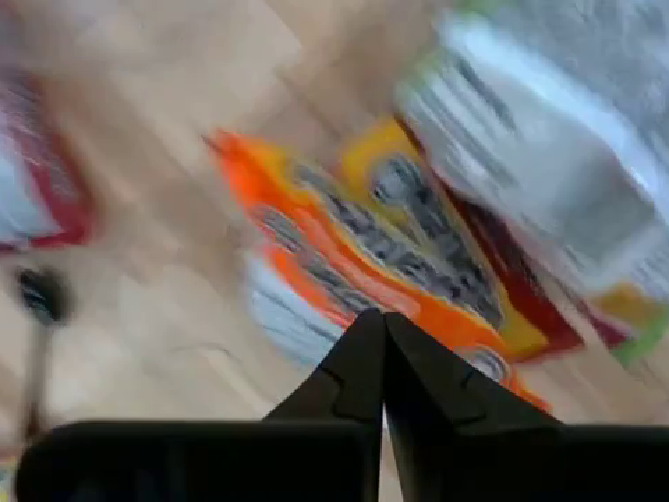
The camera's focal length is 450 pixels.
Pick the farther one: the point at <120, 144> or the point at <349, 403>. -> I'd go with the point at <120, 144>.
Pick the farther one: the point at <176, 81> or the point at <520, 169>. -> I'd go with the point at <176, 81>.
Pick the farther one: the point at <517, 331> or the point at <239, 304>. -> I'd go with the point at <239, 304>.
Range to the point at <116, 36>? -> About 25.1 cm from the camera.
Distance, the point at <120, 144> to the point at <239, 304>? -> They're about 11.7 cm apart.
